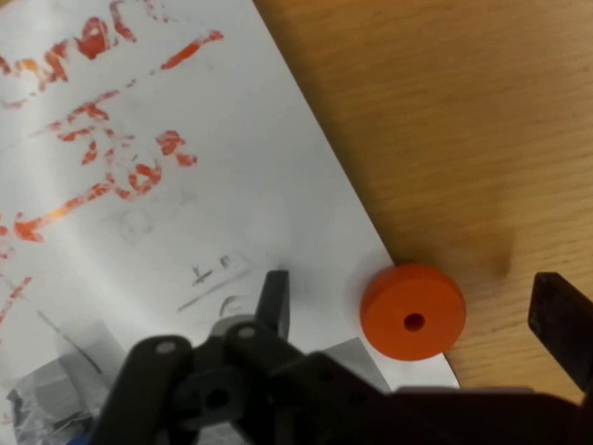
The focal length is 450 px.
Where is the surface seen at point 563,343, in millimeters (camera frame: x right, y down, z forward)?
(81, 37, 133)

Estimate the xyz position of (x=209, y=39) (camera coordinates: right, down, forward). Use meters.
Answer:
(-0.026, -0.055, 0.139)

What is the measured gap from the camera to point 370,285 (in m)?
0.17

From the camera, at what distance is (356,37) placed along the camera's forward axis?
13.8cm

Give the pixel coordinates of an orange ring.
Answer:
(405, 322)

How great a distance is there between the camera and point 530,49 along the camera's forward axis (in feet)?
0.45

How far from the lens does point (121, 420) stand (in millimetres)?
87

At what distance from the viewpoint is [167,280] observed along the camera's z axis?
17.1cm

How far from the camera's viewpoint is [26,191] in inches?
6.28

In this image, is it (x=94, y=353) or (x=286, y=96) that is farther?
(x=94, y=353)

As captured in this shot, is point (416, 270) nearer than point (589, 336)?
No

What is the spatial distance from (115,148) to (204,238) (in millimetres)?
42

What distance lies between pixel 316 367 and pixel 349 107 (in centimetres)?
8.6

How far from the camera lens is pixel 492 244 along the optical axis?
16.2cm

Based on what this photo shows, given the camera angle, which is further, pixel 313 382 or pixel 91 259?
pixel 91 259

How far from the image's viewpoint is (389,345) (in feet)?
0.55

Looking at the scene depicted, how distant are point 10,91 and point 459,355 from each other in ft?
0.61

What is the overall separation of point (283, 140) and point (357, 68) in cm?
3.3
